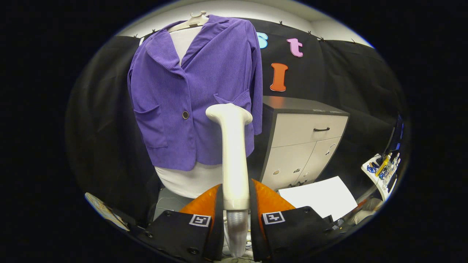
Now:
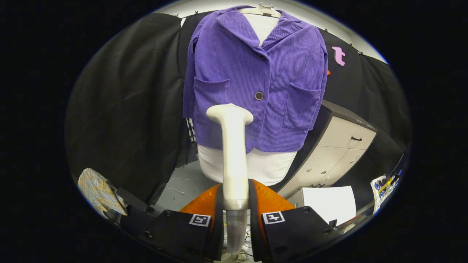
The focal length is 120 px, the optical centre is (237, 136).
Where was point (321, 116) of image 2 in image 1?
[267, 116]
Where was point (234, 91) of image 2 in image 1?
[165, 115]
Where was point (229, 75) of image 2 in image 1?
[158, 101]
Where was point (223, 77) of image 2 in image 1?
[154, 104]
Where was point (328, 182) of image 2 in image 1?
[310, 178]
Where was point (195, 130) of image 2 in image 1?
[149, 155]
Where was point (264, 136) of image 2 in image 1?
[204, 150]
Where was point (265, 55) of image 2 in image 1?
[182, 73]
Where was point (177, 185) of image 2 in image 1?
[166, 204]
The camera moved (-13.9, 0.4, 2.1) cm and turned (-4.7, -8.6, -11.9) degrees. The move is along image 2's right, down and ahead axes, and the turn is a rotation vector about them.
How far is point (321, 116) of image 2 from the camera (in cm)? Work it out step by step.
Same point in image 1: (267, 116)
Lens distortion: too large to triangulate
Estimated depth ≈ 37.3 cm
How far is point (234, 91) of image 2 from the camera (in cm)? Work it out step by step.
Same point in image 1: (165, 115)
Lens distortion: too large to triangulate
Estimated depth ≈ 30.7 cm
